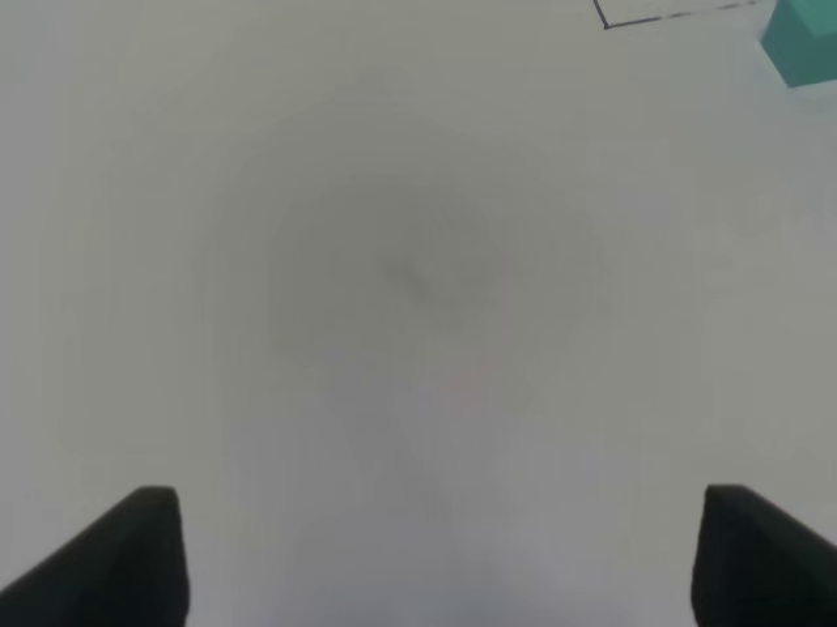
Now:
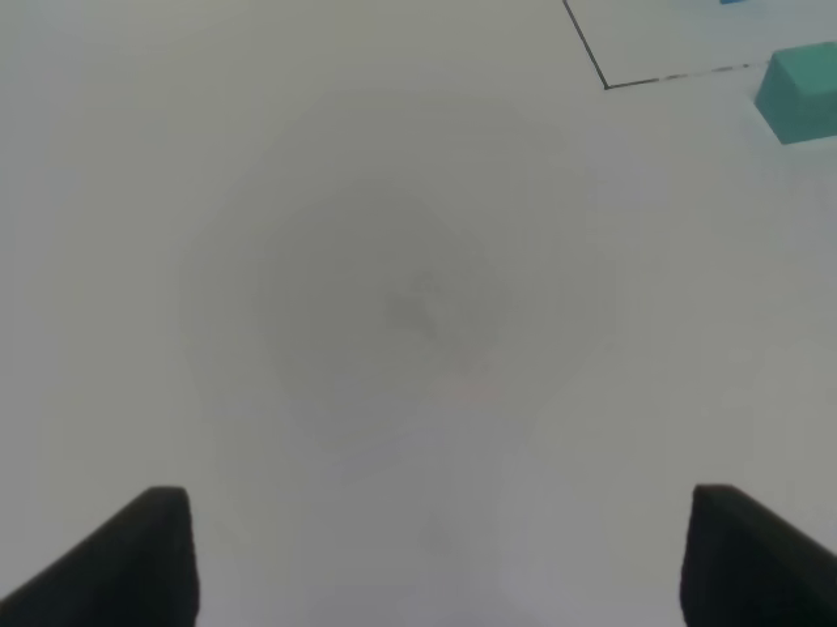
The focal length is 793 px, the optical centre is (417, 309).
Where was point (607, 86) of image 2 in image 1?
[607, 26]
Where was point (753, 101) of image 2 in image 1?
[760, 41]
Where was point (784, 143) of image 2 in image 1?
[790, 86]
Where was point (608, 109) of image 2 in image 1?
[607, 55]
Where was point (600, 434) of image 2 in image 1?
[607, 409]
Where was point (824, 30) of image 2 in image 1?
out of view
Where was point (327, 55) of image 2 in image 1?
out of view
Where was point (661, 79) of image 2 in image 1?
[662, 20]
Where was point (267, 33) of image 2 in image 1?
out of view
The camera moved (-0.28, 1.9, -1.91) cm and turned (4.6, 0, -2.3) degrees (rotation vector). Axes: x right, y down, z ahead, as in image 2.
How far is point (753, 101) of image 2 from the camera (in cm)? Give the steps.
In image 1: (760, 41)
Lens distortion: small
With the camera's turn undone = (760, 41) rotated by (-4.6, 0, 2.3) degrees = (761, 124)
Shift in y = 124 - 101 = 23 px
Pixels from centre = 124 - 309 = -185 px
Depth = (focal length × move down - pixels from centre × move ahead) / shift = (793 × 1.9 - (-185) × (-1.91)) / 23 = (1506.7 - 353.35) / 23 = 1153.35 / 23 = 50.1 cm
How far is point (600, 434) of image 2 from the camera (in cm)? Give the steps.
In image 1: (607, 409)
Lens distortion: small
With the camera's turn undone = (607, 409) rotated by (-4.6, 0, 2.3) degrees = (604, 482)
Shift in y = 482 - 434 = 48 px
Pixels from centre = 482 - 309 = 173 px
Depth = (focal length × move down - pixels from centre × move ahead) / shift = (793 × 1.9 - 173 × (-1.91)) / 48 = (1506.7 - (-330.43)) / 48 = 1837.13 / 48 = 38.3 cm
